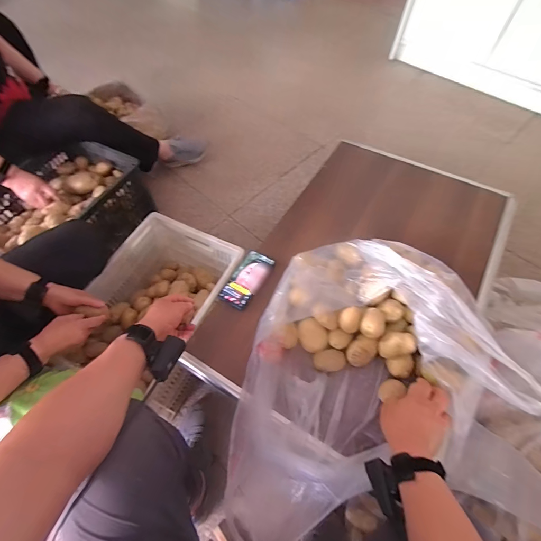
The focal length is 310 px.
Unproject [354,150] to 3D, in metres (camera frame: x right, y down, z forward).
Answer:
(0.277, -0.401, 1.083)

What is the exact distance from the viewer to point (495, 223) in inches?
36.57

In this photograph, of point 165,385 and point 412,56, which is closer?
point 165,385

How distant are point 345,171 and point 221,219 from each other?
513 mm

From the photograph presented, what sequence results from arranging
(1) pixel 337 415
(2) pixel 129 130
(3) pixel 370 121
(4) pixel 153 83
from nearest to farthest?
(1) pixel 337 415
(2) pixel 129 130
(3) pixel 370 121
(4) pixel 153 83

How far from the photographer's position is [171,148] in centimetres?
127.0

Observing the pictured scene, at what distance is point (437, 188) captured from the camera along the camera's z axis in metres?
0.959

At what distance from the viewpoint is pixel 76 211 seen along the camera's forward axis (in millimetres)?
906

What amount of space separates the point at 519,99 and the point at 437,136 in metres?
0.518

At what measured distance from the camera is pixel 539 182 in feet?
4.593

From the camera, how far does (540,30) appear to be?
1.550 m

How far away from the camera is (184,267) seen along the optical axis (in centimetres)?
101.1

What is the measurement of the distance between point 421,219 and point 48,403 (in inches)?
36.60

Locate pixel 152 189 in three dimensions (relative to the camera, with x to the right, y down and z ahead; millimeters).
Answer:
(-500, -335, 1257)

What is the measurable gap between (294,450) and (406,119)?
66.42 inches

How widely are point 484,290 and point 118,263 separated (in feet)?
3.104

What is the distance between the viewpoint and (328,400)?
0.625 m

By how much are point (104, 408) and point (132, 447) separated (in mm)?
94

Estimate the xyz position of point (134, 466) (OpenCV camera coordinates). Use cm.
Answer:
(-18.4, 26.5, 38.7)

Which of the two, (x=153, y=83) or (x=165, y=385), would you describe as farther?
(x=153, y=83)

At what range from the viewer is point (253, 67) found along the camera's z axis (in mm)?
2222

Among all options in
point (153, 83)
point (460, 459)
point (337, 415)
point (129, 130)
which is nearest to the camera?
point (460, 459)

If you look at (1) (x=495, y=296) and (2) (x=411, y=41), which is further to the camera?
(2) (x=411, y=41)
